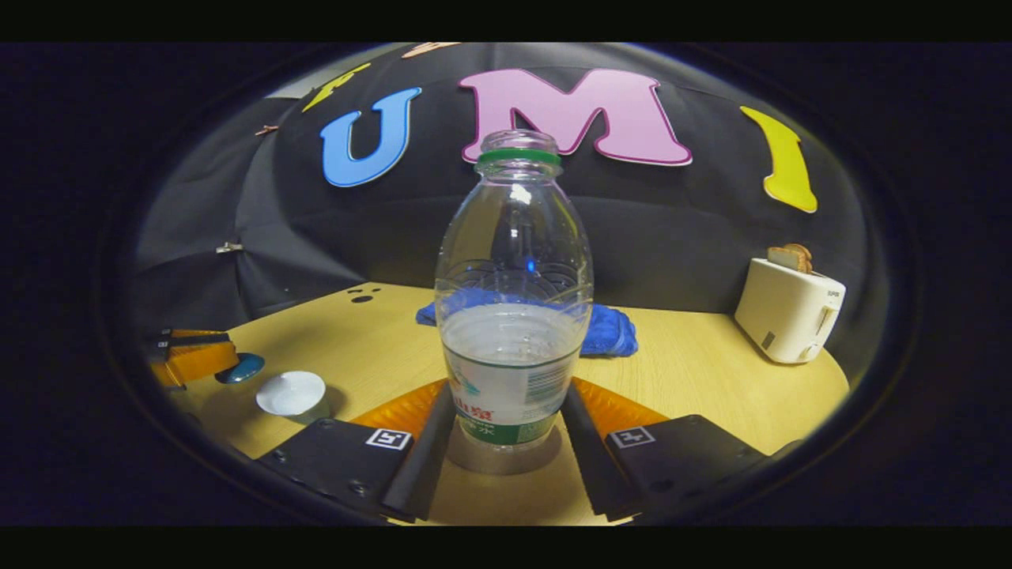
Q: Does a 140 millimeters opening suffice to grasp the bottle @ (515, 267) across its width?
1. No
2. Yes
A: 2
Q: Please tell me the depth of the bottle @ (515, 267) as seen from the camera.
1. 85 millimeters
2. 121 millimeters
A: 1
